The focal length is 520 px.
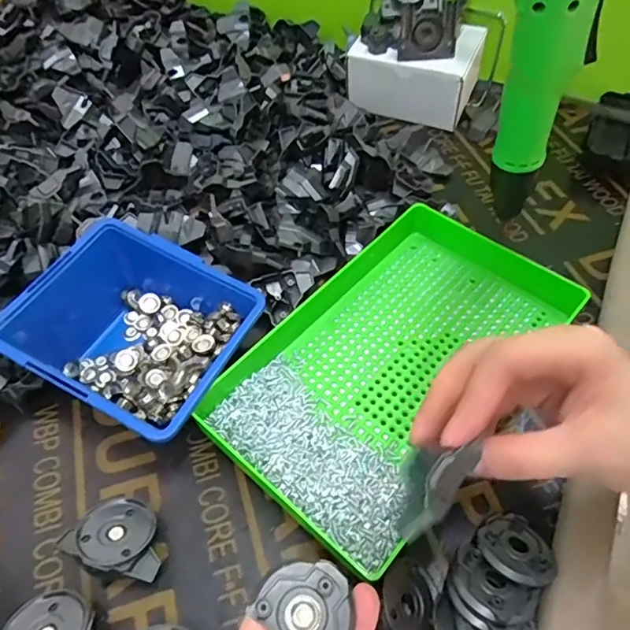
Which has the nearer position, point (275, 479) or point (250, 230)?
point (275, 479)

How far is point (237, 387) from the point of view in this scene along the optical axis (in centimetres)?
34.6

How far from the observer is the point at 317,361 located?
1.200ft

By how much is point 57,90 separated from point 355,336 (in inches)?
16.70

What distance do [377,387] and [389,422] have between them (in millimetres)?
27

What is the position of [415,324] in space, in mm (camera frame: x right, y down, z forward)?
(73, 7, 380)

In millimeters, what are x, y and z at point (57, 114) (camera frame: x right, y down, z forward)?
(-272, -212, 552)

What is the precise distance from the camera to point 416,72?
0.505 m

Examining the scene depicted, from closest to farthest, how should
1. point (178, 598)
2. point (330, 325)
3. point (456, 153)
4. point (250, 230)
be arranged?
1. point (178, 598)
2. point (330, 325)
3. point (250, 230)
4. point (456, 153)

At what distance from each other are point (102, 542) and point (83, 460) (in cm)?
7.0

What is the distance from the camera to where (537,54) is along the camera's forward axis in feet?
0.944

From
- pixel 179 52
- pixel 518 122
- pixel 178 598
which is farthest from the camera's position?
pixel 179 52

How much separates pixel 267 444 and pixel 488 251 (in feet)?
0.709

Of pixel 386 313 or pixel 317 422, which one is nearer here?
pixel 317 422

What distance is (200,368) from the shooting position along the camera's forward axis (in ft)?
1.169

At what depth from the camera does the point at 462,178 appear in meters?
0.497

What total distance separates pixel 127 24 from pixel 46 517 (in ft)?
1.752

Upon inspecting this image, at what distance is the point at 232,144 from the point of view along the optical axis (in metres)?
0.498

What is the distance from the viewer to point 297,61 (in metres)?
0.606

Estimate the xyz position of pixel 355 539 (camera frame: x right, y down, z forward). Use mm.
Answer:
(22, 123, 287)

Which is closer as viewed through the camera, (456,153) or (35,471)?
(35,471)

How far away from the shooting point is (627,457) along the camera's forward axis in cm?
21.0

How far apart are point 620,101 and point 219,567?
56.2 centimetres
